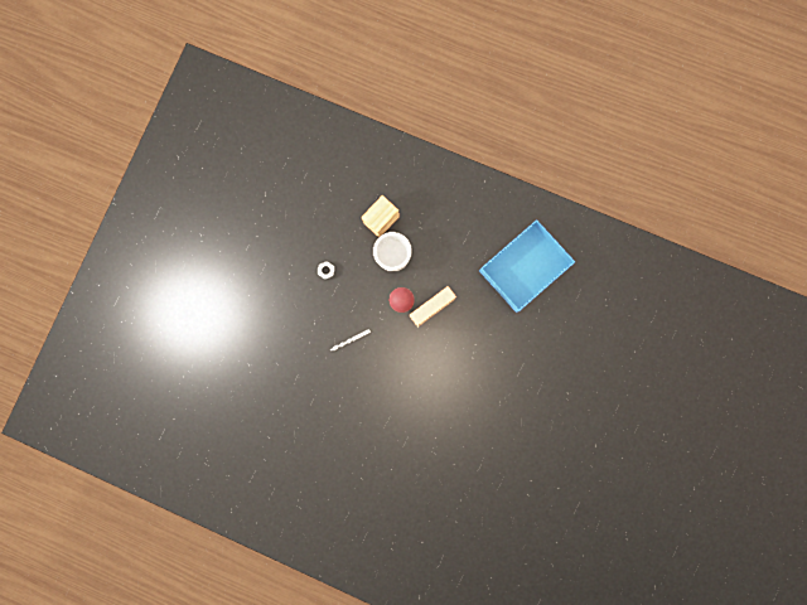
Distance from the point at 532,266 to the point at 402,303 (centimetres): 23.7
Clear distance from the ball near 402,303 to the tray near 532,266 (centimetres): 12.2
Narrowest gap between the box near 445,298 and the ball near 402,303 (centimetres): 1.0
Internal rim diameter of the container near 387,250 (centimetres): 5.5
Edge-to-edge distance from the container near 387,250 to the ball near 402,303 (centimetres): 3.1
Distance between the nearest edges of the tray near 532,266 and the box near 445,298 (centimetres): 6.6
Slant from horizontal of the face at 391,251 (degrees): 0
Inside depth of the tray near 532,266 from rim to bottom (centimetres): 2.6
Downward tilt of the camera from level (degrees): 85
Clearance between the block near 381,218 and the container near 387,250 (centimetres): 0.9
